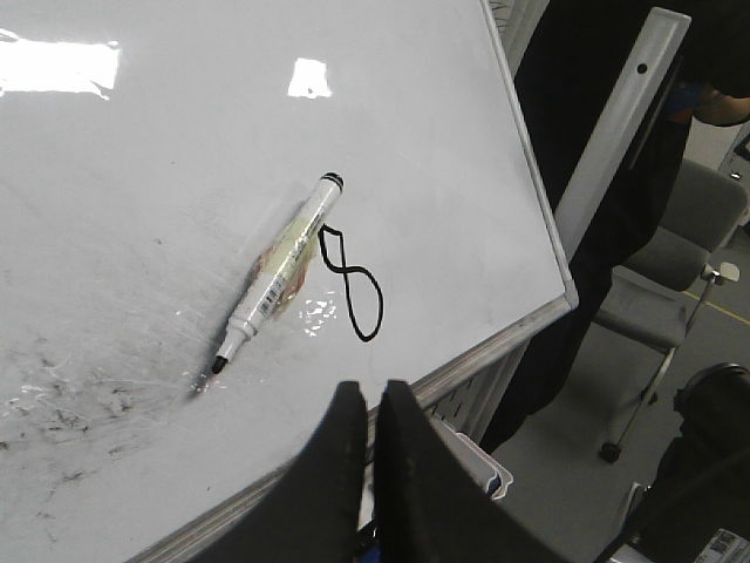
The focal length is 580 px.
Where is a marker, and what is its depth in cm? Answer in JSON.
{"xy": [266, 287], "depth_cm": 30.7}
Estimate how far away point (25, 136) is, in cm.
23.1
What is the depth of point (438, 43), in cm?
50.3
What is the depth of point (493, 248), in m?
0.518
